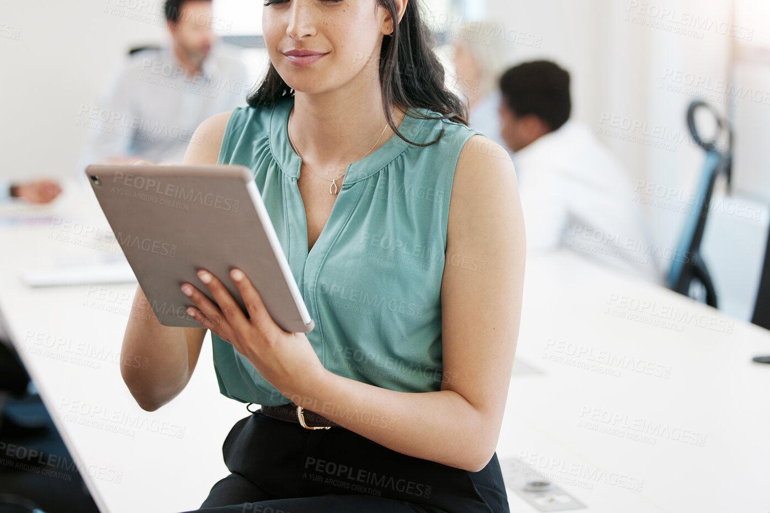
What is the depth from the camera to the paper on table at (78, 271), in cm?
244.5
